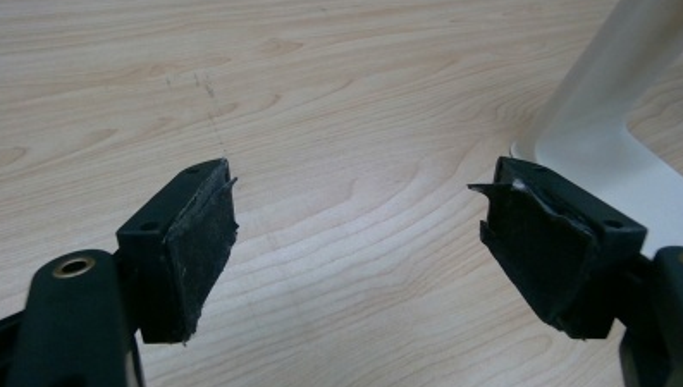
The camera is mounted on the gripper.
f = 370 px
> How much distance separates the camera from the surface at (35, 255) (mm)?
189 mm
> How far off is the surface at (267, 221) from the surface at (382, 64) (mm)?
193 mm
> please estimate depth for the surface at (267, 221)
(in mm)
220 mm
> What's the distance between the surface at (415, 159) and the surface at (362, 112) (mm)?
58 mm
